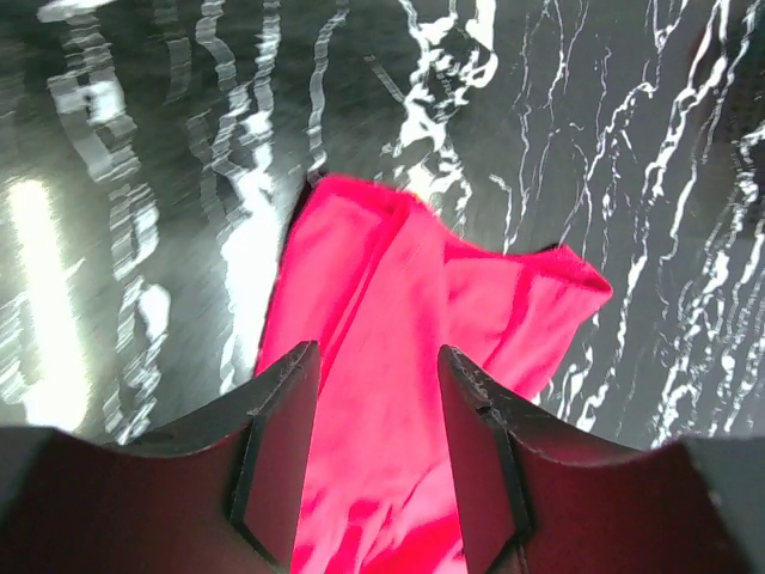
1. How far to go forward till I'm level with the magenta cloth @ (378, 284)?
10.2 cm ahead.
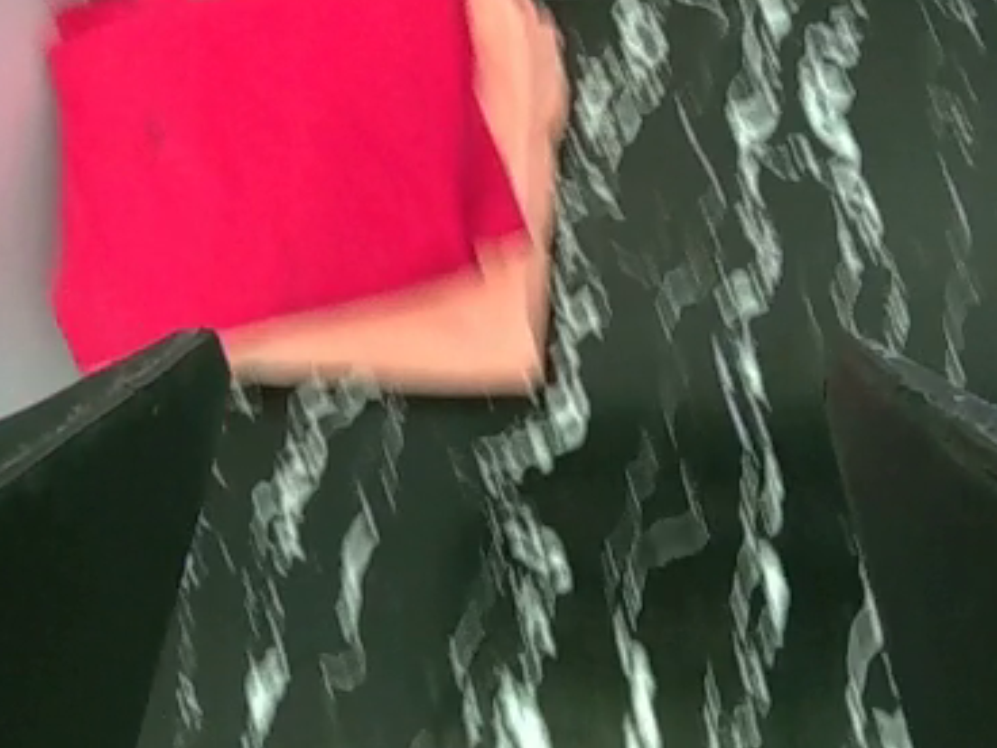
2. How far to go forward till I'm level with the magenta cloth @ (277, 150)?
30.3 cm ahead.
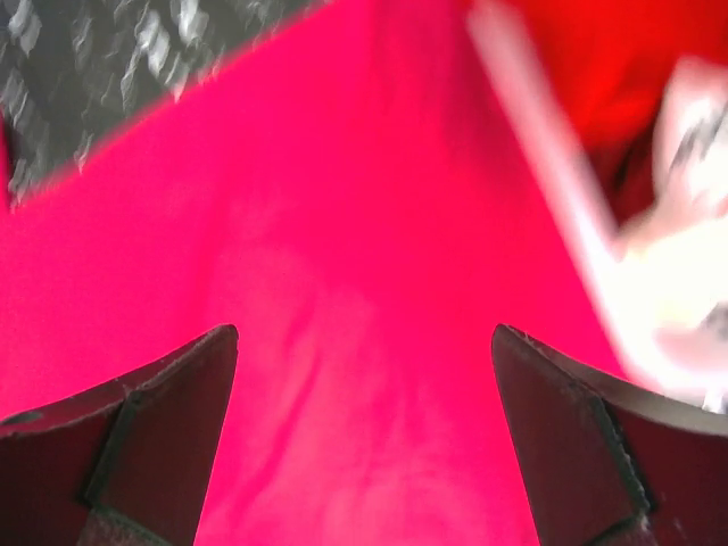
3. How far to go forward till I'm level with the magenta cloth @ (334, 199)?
16.6 cm ahead.
